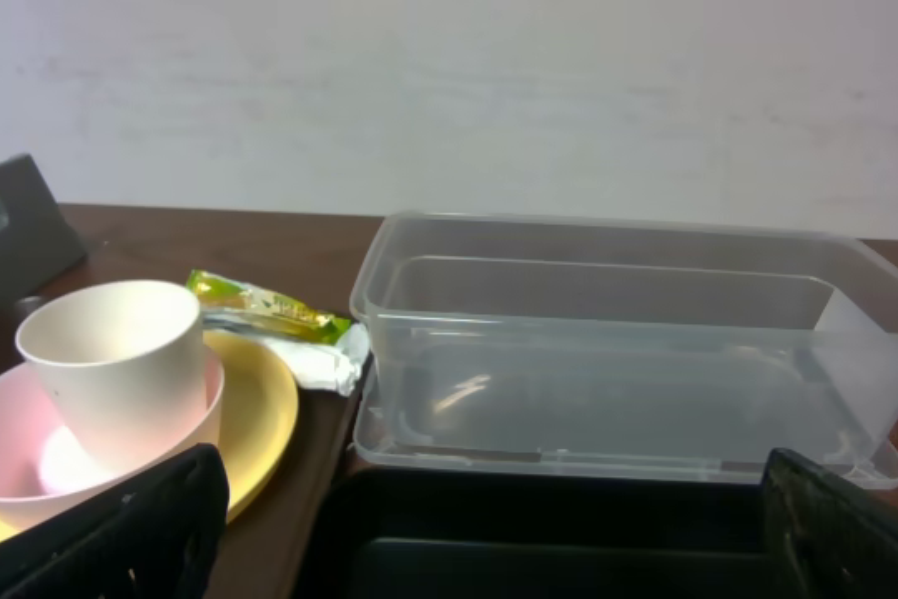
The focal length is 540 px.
To move the yellow plate at pixel (x=260, y=416) onto the spot where the pink bowl at pixel (x=30, y=475) is, which way and how far in camera left/right, up/down and forward/back?
[a] 0.10m to the left, 0.02m down and 0.04m back [b] 0.10m to the left, 0.02m up and 0.04m back [c] 0.10m to the right, 0.02m up and 0.04m back [d] 0.10m to the right, 0.02m down and 0.04m back
[a] 0.10m to the left, 0.02m down and 0.04m back
Are the robot's fingers to the left of the white cup?
[a] No [b] Yes
[a] No
